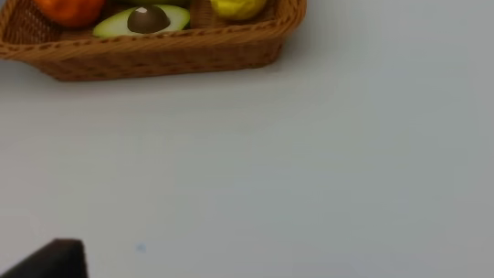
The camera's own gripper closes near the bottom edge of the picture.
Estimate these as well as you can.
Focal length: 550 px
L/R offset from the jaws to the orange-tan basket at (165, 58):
12.2 cm left
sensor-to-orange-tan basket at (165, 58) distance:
52.4 cm
